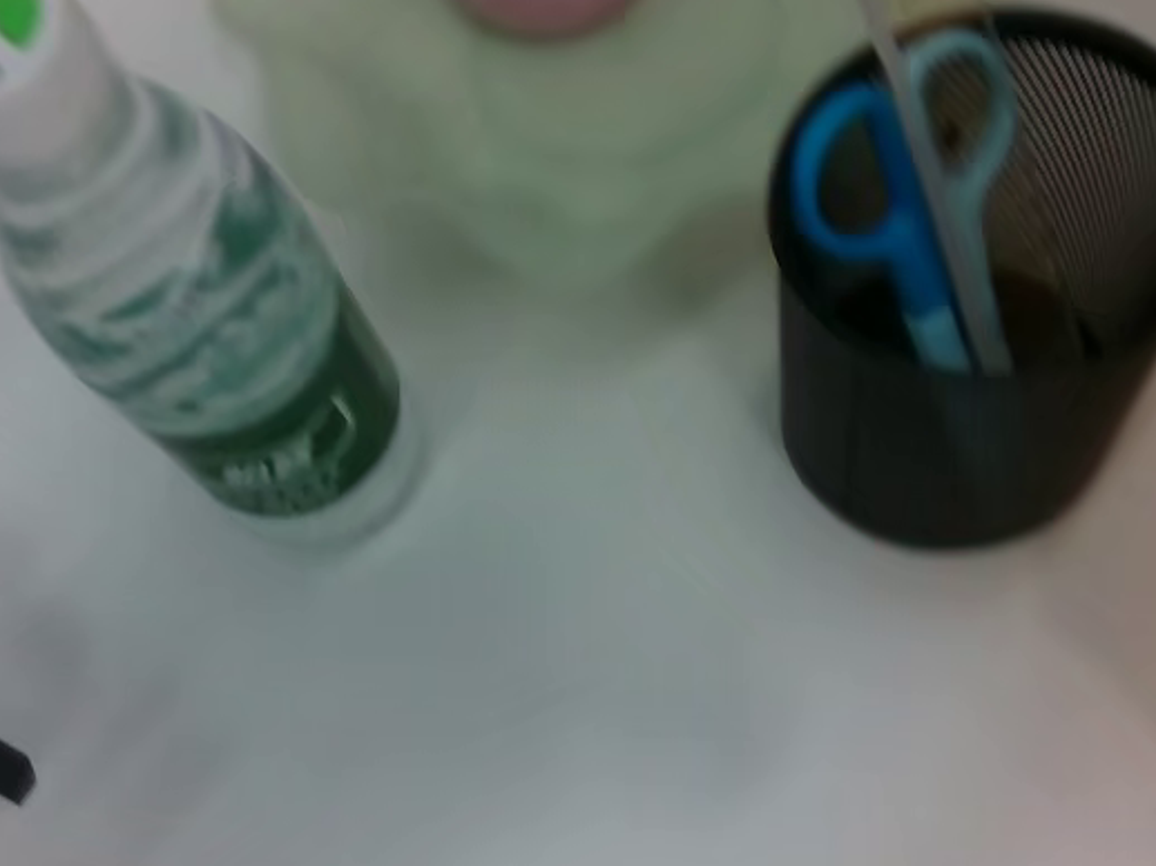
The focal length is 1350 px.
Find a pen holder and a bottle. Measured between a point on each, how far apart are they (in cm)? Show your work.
Pen holder: at (985, 396), depth ≈ 25.5 cm
Bottle: at (181, 318), depth ≈ 26.5 cm
Gap across the image ≈ 15.4 cm
Depth gap = 26.5 - 25.5 = 1.0 cm
Distance = √(gap across the image² + depth gap²) = √(15.4² + 1.0²) = 15.4 cm
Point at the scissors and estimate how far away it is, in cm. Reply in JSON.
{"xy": [884, 184], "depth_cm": 28.0}
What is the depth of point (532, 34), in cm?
40.7
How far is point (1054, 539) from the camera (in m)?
0.327
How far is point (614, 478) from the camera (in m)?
0.356
